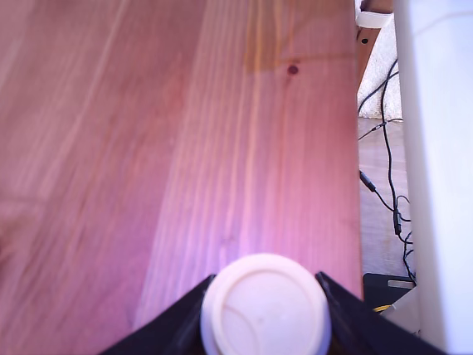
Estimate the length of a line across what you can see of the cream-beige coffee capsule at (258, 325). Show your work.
Real size ≈ 3.5 cm
Endpoints: (201, 325), (330, 325)
Apparent size = 330 - 201 = 129 px
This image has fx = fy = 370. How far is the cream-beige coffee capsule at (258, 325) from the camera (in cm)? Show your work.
Distance = focal length · real size / apparent size = 370 · 3.5 / 129 = 10.0 cm
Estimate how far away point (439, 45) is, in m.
0.20
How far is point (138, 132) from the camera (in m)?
0.18
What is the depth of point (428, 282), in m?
0.15
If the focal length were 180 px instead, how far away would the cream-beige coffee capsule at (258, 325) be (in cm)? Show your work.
Distance = focal length · real size / apparent size = 180 · 3.5 / 129 = 4.9 cm
